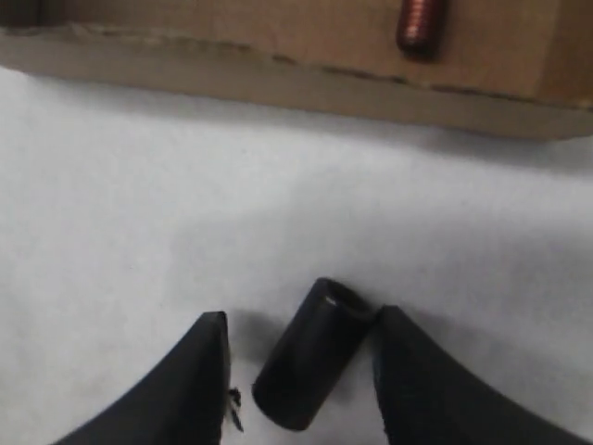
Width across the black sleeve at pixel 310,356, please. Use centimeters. around 1.7 cm
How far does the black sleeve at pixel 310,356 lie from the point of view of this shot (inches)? around 4.4 in
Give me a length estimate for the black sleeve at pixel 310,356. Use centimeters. around 3.8 cm
